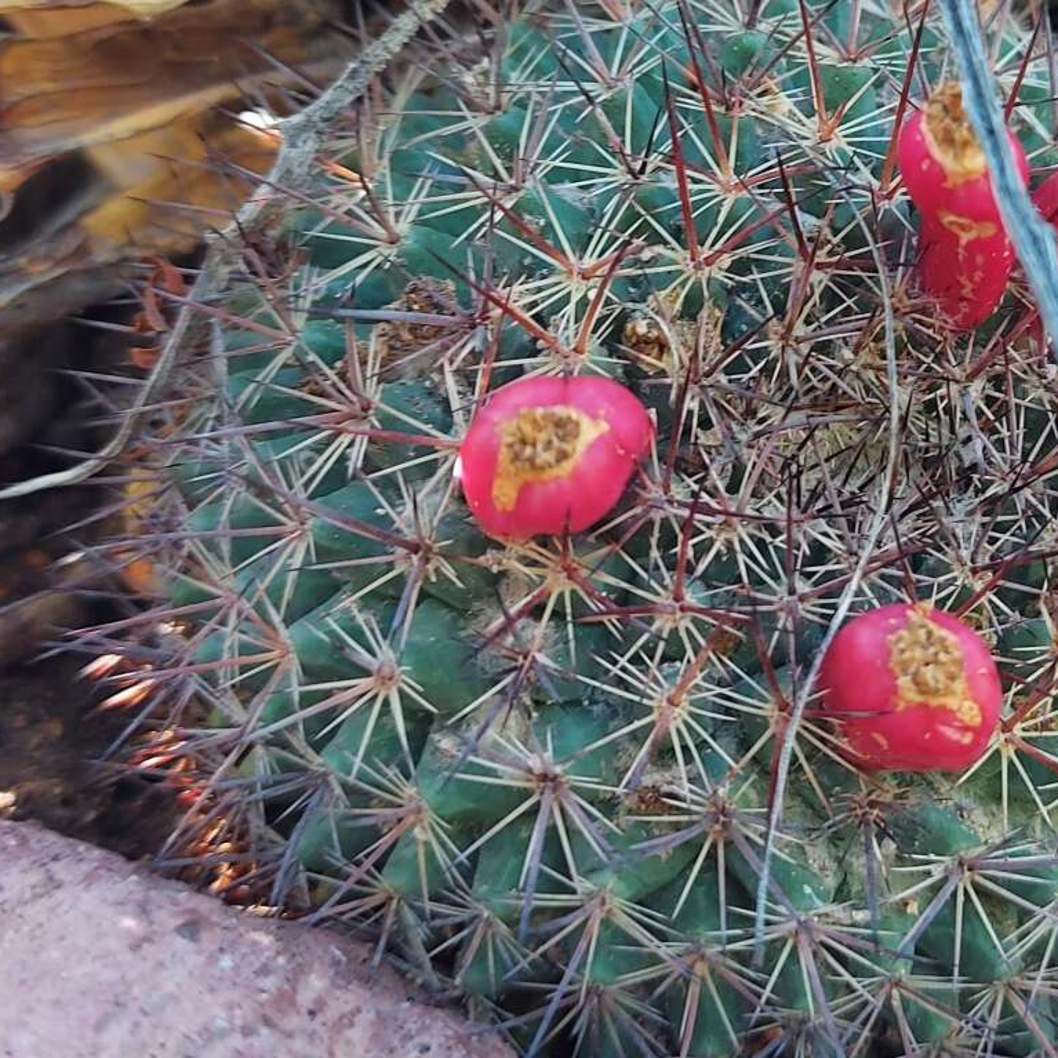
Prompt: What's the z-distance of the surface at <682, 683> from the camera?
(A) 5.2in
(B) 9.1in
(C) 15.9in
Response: (B)

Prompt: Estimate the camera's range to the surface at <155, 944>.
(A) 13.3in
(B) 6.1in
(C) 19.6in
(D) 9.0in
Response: (D)

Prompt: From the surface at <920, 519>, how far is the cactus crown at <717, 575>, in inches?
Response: 0.7in

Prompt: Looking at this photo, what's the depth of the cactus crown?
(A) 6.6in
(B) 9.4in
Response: (B)

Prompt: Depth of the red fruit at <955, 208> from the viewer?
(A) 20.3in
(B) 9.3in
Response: (B)

